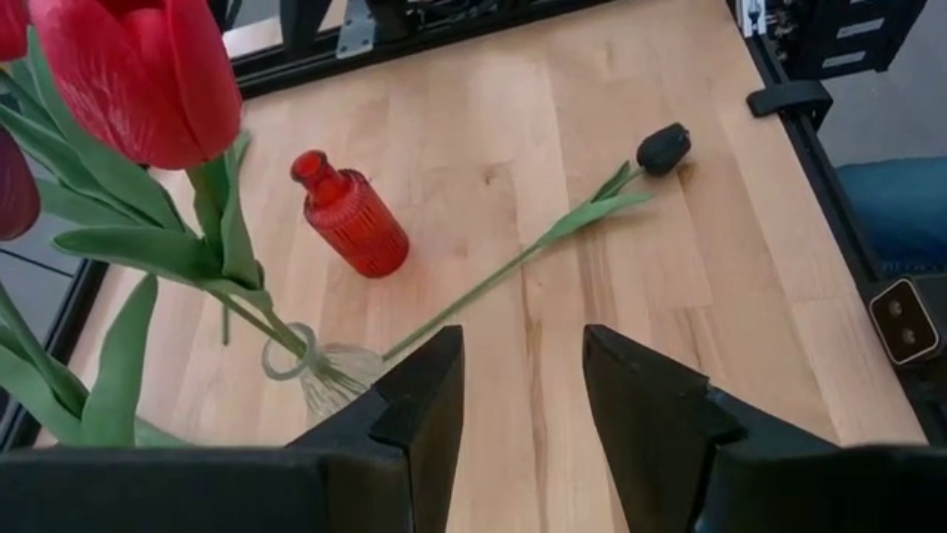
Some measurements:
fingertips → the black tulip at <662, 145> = 336mm.
